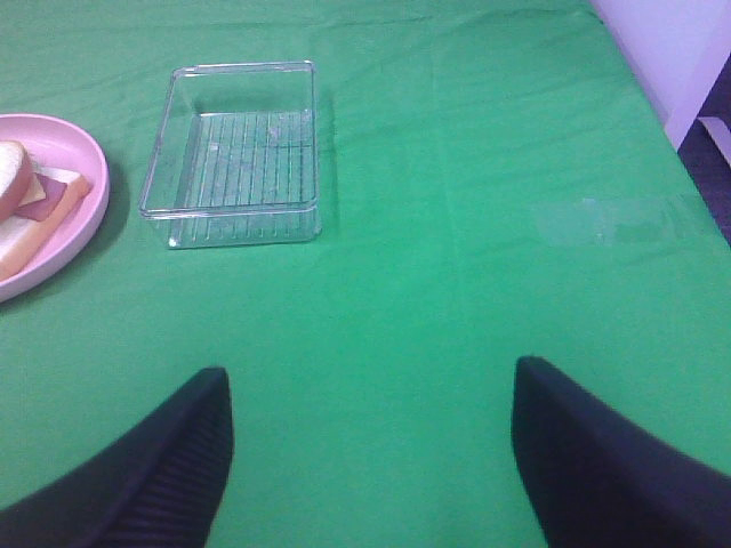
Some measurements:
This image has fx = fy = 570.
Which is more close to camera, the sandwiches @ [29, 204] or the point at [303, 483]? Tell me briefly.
I'd say the point at [303, 483].
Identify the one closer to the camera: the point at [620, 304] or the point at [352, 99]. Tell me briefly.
The point at [620, 304] is closer.
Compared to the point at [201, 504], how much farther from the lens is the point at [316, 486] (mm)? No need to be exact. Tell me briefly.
by 242 mm
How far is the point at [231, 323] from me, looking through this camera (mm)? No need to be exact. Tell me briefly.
Somewhere near 412 mm.
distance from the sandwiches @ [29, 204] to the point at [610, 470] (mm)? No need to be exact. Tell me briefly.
Approximately 479 mm.
